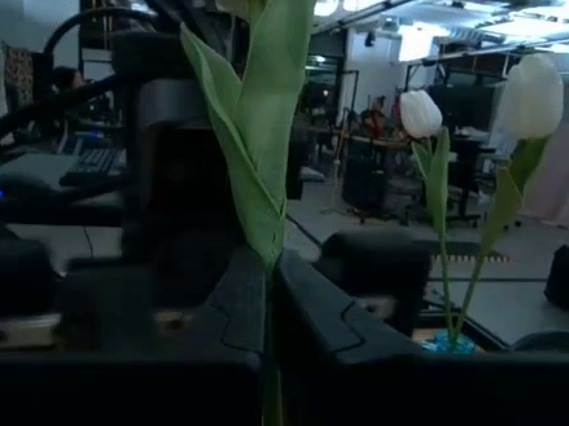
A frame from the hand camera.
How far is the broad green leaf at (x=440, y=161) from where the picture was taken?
15.4 inches
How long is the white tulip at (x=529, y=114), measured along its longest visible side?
1.8 inches
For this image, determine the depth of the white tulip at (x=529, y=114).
9.2 inches
